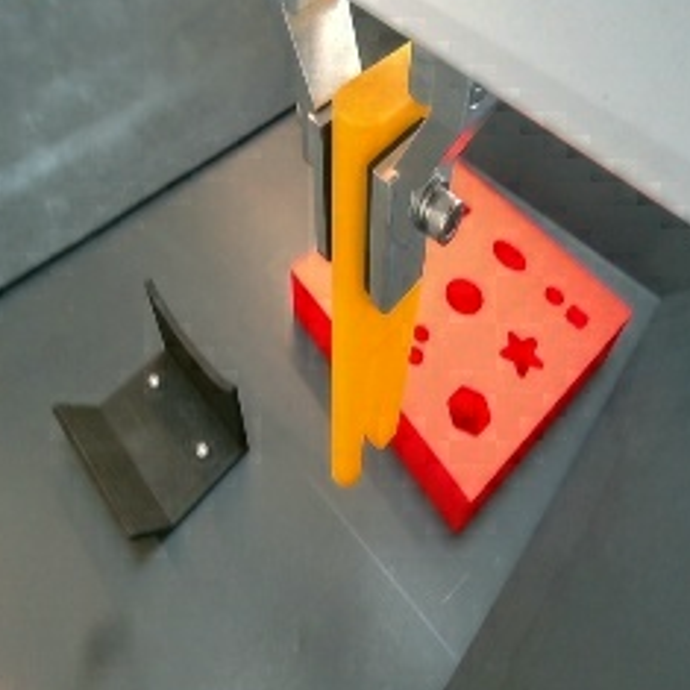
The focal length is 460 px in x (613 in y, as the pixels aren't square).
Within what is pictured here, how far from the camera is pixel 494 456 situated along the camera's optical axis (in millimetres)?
349

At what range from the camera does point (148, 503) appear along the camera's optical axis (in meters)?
0.361

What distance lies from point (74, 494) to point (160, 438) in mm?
74

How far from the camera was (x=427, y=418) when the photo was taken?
1.191 ft

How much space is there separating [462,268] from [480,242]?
0.121 feet

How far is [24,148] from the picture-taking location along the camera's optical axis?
19.16 inches

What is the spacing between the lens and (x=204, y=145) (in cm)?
58.6

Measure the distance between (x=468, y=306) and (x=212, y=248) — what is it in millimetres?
285

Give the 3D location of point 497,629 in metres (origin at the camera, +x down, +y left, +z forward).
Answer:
(0.150, -0.107, 0.319)

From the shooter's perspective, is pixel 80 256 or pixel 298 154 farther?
pixel 298 154

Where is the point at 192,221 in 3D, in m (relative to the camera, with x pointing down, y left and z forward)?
(-0.109, 0.180, 0.540)

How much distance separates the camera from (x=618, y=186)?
501 mm

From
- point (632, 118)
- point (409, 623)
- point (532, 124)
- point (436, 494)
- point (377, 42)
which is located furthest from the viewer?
point (377, 42)

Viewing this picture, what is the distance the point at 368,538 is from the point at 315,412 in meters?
0.100

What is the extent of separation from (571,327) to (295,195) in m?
0.334

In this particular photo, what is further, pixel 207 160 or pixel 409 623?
pixel 207 160

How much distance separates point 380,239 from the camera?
126 mm

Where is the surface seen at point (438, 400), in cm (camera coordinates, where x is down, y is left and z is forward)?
(3.4, -7.6, 37.2)

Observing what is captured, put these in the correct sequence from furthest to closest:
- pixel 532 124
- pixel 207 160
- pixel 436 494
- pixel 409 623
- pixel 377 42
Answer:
pixel 377 42 > pixel 207 160 > pixel 532 124 > pixel 436 494 > pixel 409 623

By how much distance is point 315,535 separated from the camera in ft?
1.204

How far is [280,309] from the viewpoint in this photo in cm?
47.9

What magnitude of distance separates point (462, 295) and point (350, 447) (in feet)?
0.885
